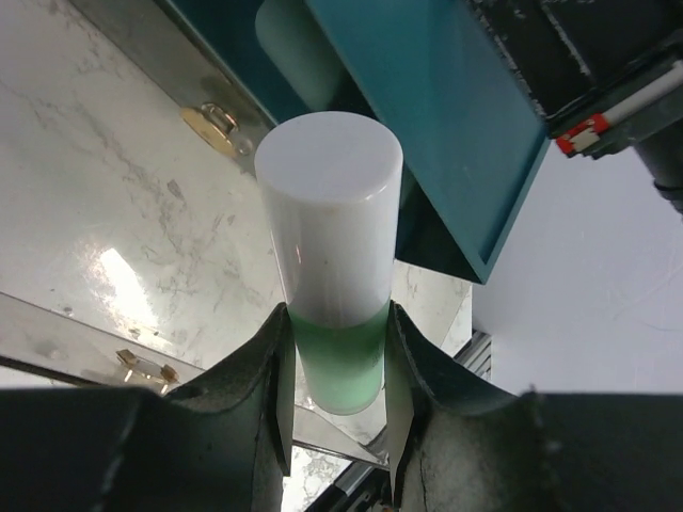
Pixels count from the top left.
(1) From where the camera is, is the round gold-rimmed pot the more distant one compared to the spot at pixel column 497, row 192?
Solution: I can't tell, because I don't see any round gold-rimmed pot.
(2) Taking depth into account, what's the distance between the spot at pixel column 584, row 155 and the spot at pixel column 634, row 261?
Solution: Straight line: 458 mm.
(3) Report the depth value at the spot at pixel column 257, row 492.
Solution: Maybe 87 mm.
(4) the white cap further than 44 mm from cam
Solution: Yes.
